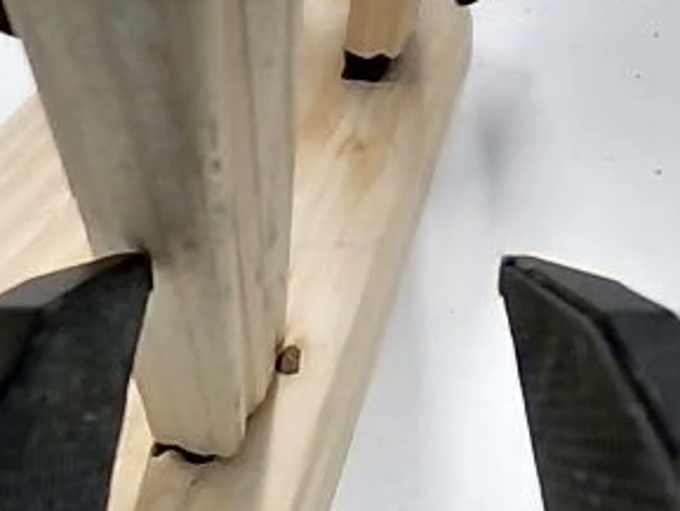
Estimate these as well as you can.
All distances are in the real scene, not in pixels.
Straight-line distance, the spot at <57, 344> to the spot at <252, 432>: 8.9 centimetres.
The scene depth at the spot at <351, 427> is 17.7 centimetres.
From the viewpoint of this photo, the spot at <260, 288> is 11.9 centimetres away.
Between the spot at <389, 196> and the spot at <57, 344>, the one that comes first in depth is the spot at <57, 344>.
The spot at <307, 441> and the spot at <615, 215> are 12.6 centimetres apart.
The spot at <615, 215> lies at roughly 22.3 centimetres from the camera.
